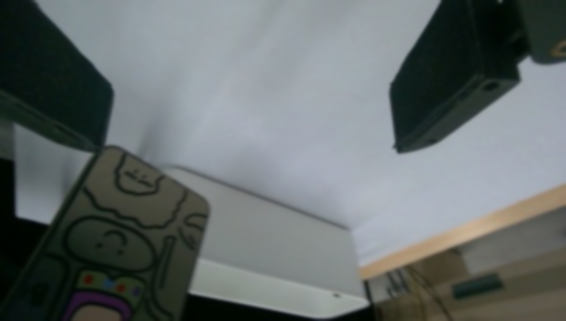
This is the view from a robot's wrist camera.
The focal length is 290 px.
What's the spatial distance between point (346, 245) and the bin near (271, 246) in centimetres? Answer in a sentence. Between point (346, 245) and the bin near (271, 246), the distance is 11.4cm.
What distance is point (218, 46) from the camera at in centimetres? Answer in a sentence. Judging by eye, point (218, 46) is 20.5cm from the camera.
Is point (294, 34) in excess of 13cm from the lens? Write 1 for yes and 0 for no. 1
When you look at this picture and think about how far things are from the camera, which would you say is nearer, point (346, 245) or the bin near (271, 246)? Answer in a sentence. Comparing point (346, 245) and the bin near (271, 246), the smaller distance from the camera belongs to the bin near (271, 246).
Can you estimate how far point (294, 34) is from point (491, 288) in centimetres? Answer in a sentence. The Euclidean distance from point (491, 288) to point (294, 34) measures 148.2cm.
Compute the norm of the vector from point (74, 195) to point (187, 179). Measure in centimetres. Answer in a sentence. The distance separating point (74, 195) and point (187, 179) is roughly 16.2cm.
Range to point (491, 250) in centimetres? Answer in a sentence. Judging by eye, point (491, 250) is 180.2cm from the camera.
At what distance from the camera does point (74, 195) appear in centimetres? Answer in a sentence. Seen from the camera, point (74, 195) lies at a depth of 13.6cm.
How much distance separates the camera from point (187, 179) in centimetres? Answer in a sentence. Along the camera's viewing axis, point (187, 179) is 29.8cm out.
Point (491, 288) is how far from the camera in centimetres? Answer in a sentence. The camera depth at point (491, 288) is 121.5cm.
